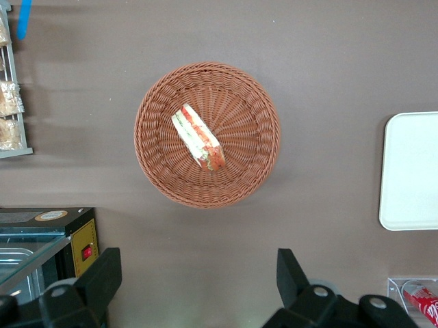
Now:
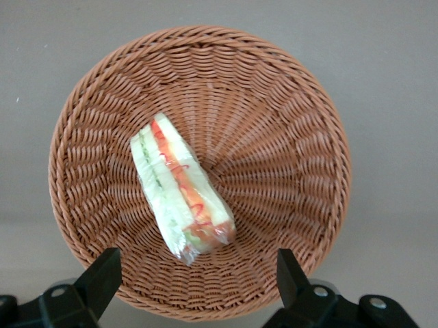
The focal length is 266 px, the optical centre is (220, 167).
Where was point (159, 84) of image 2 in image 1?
[185, 89]
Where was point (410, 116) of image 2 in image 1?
[316, 101]
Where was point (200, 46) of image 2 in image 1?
[205, 71]
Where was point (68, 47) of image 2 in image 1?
[136, 71]
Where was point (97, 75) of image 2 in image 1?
[157, 86]
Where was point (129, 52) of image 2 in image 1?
[172, 75]
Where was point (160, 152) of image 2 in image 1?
[188, 121]
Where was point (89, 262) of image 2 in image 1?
[153, 178]
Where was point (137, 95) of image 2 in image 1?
[174, 94]
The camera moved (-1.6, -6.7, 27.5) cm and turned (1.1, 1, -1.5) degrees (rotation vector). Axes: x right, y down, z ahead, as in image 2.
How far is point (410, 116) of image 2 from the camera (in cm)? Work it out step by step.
Match in image 1: (316, 101)
Lens distortion: small
Without the rotation = (316, 101) rotated by (-1.1, -1, 1.5) degrees = (312, 109)
Shift in x = 312 - 410 = -98 px
Pixels from centre = 312 - 220 = 92 px
Depth = (focal length * move right - pixels from centre * move ahead) / shift = (266 * (-1.6) - 92 * 27.5) / (-98) = (-425.6 - 2530) / (-98) = -2955.6 / (-98) = 30.2 cm
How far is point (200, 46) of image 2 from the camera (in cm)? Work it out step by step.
Match in image 1: (205, 71)
Lens distortion: small
Without the rotation = (205, 71) rotated by (-1.1, -1, 1.5) degrees = (203, 76)
Shift in y = 76 - 46 = 30 px
Pixels from centre = 76 - 167 = -91 px
Depth = (focal length * move down - pixels from centre * move ahead) / shift = (266 * (-6.7) - (-91) * 27.5) / 30 = (-1782.2 - (-2502.5)) / 30 = 720.3 / 30 = 24.0 cm
